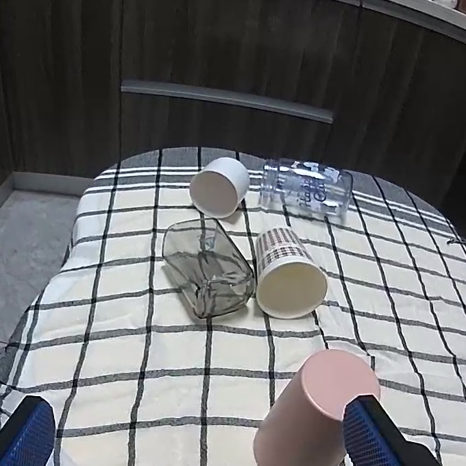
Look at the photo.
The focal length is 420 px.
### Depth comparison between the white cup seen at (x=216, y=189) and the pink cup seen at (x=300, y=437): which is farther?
the white cup

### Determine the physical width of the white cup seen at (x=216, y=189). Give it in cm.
about 8.4 centimeters

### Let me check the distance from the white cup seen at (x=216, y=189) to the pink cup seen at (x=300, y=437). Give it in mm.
about 350 millimeters

